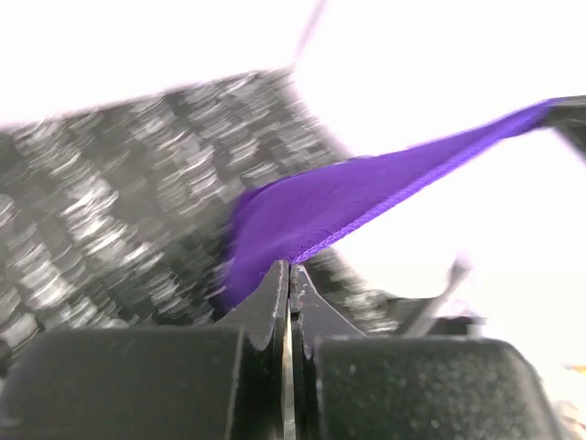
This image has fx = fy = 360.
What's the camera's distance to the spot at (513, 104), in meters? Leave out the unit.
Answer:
0.699
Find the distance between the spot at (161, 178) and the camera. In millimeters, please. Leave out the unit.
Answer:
711
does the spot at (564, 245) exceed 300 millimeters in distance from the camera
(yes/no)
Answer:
Yes.
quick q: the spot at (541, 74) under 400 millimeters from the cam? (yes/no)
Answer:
No.
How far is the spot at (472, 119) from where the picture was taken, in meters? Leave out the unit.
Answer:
0.760
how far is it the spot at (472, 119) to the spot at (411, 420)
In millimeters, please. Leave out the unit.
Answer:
853
